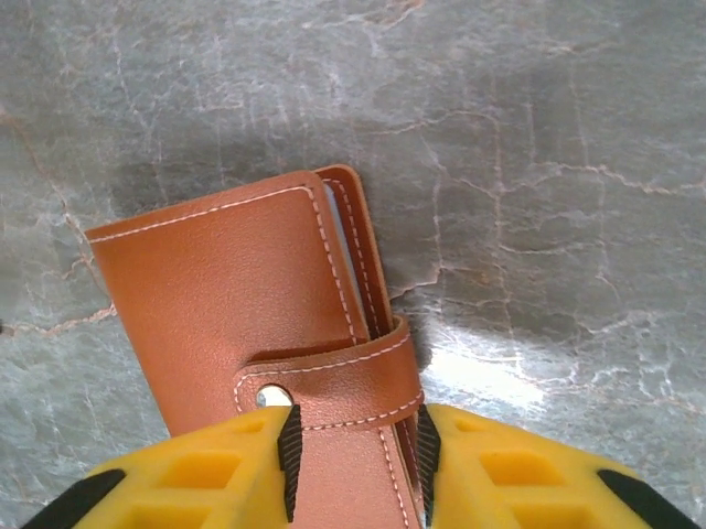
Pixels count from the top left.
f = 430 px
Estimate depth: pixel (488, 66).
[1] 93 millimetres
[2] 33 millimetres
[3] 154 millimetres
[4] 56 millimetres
[1]
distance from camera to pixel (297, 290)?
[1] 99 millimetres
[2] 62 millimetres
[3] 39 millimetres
[1]
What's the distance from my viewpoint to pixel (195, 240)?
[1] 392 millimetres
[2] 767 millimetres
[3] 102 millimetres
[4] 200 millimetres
[3]
